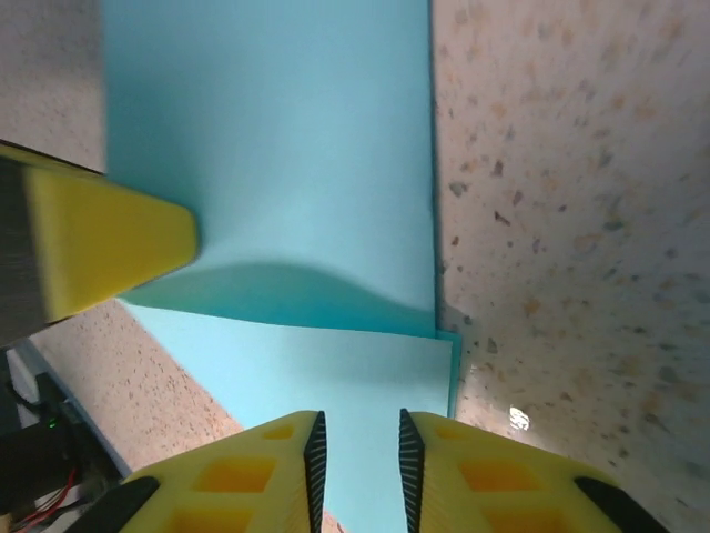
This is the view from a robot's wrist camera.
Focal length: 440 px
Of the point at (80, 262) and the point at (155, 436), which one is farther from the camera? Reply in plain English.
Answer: Probably the point at (155, 436).
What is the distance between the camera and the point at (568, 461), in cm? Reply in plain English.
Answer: Depth: 6.6 cm.
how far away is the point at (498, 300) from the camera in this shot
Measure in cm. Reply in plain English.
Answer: It's roughly 9.5 cm from the lens.
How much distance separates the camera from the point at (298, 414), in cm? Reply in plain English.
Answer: Estimated at 8.6 cm.
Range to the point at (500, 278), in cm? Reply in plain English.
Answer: It's about 9.3 cm away.
